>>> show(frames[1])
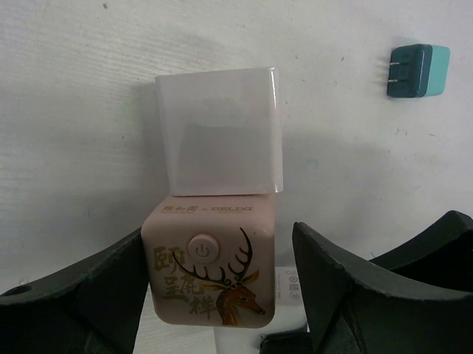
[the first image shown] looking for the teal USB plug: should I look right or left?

Right.

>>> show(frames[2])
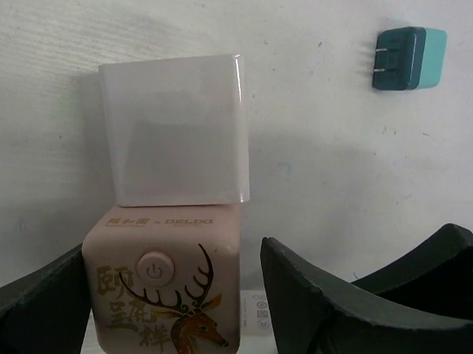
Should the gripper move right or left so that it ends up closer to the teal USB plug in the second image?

Right.

